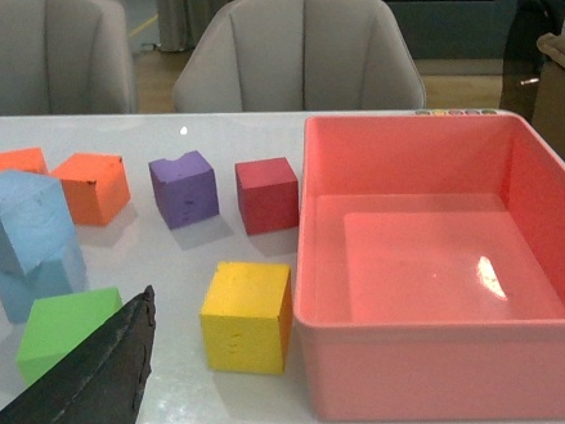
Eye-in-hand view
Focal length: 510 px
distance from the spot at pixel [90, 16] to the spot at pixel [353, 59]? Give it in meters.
approx 0.533 meters

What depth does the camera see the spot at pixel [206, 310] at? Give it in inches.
The spot at pixel [206, 310] sits about 15.3 inches away.

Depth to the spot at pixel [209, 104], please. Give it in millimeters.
The camera is 985 millimeters from the spot at pixel [209, 104].

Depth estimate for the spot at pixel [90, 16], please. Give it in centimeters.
Looks like 101.0 centimeters.

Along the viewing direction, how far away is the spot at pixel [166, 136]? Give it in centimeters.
Roughly 81.4 centimeters from the viewpoint.

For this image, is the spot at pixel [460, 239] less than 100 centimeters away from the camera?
yes

